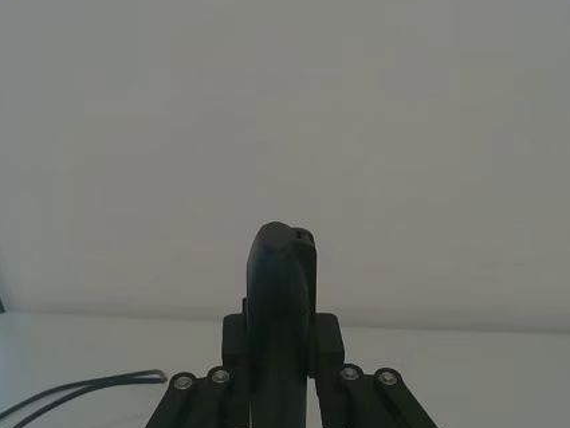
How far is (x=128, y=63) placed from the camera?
1.974 feet

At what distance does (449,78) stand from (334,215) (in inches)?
7.24

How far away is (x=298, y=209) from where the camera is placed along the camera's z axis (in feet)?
1.962

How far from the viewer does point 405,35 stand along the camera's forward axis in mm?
496

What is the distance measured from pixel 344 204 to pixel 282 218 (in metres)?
0.075

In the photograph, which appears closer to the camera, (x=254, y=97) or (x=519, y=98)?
(x=519, y=98)

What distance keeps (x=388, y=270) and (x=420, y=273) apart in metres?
0.034

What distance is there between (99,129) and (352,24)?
1.099ft

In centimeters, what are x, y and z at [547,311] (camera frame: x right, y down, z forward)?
(26.8, 10.0, 54.8)

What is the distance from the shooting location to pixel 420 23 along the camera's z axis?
1.600ft

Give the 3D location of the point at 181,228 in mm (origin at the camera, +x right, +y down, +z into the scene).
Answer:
(-131, 19, 662)

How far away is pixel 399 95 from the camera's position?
517mm

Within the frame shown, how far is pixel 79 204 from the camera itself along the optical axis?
70.5 cm

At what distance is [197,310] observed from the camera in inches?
27.56

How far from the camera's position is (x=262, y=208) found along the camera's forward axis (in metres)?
0.612

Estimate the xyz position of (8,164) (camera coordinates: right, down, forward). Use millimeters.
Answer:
(-389, -70, 721)

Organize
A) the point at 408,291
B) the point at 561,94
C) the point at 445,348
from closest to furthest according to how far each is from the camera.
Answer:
the point at 561,94
the point at 445,348
the point at 408,291

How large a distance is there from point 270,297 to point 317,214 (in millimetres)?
446

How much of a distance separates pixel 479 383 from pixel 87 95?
0.533 metres

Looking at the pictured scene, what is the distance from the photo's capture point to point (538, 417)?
1.360 ft

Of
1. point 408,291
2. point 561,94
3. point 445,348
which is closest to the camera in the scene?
point 561,94

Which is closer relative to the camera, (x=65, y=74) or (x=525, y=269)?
(x=525, y=269)

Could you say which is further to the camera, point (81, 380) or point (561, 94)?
point (81, 380)
